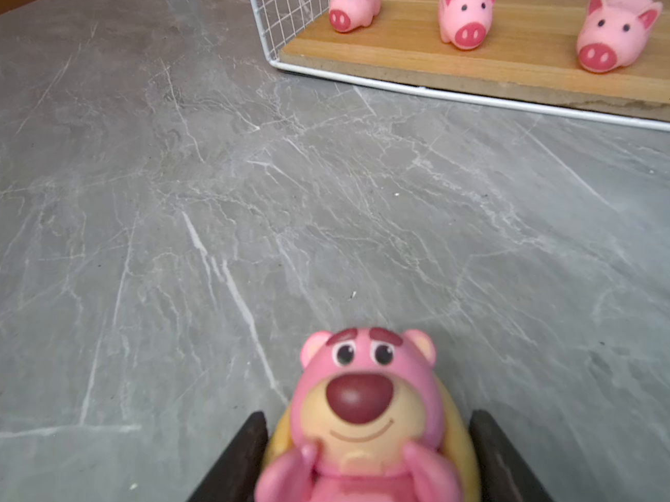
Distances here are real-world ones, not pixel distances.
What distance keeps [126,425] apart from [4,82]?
328mm

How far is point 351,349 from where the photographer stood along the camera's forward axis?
0.09 metres

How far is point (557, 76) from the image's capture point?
0.557 feet

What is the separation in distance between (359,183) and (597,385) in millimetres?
118

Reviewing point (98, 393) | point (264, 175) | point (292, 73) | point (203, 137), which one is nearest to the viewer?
point (98, 393)

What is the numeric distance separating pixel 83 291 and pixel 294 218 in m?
0.09

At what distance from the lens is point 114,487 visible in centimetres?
11.2

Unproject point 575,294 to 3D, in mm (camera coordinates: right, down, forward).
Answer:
(86, 14, 117)

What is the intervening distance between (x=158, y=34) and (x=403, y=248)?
0.32 meters

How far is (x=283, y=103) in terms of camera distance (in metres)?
0.22

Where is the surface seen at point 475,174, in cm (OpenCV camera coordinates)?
(6.8, -3.5, 15.8)

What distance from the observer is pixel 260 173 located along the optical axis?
0.18 meters

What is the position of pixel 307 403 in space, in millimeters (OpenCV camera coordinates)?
(-5, 31, 80)

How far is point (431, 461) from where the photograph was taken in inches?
2.67

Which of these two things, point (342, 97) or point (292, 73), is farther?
point (292, 73)

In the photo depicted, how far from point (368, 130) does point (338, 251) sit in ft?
0.26

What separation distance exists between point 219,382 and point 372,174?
10.6 centimetres

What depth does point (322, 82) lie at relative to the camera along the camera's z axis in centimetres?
22.9

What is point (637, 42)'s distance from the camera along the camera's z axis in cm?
14.9

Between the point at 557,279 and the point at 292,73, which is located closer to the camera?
the point at 557,279

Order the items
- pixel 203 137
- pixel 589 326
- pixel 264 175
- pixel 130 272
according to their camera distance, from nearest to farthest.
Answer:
pixel 589 326 → pixel 130 272 → pixel 264 175 → pixel 203 137

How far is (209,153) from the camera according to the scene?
0.20 meters
